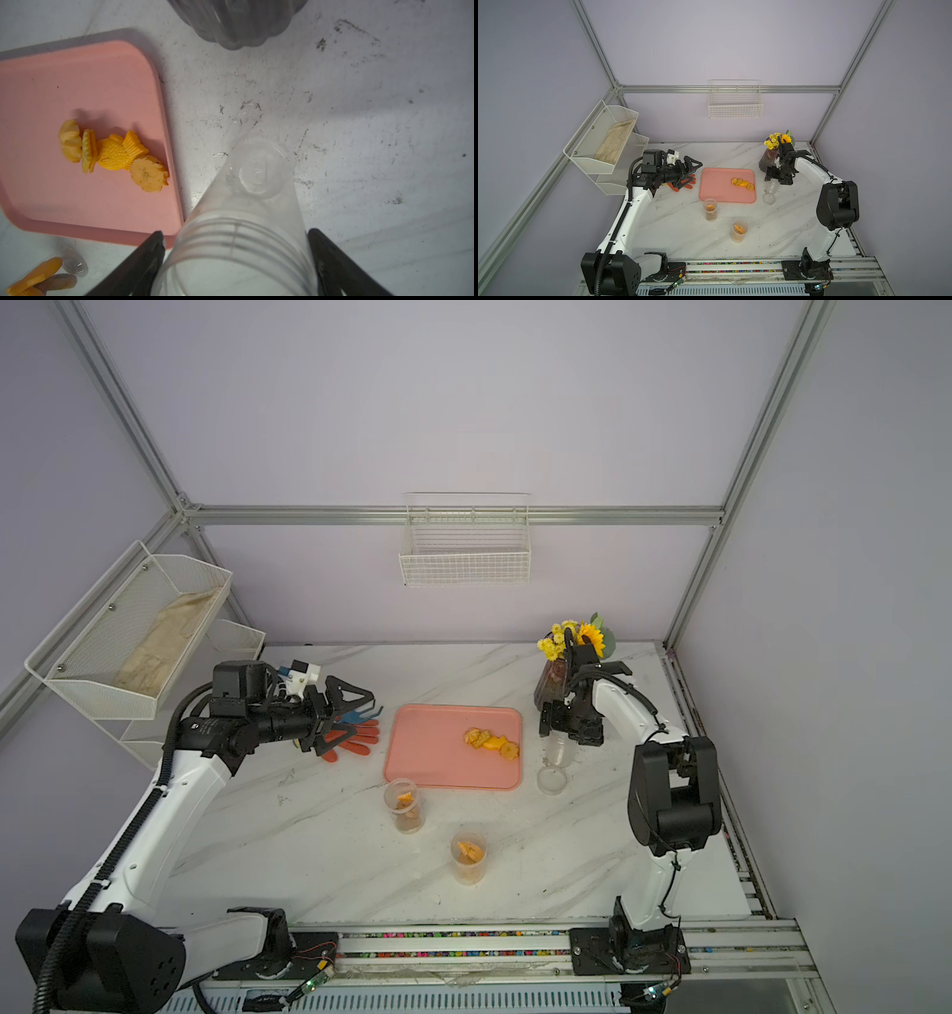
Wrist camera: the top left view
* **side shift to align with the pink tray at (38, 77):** left 22.6 cm
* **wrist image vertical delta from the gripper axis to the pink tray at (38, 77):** up 6.7 cm
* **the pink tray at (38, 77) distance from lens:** 19.0 cm
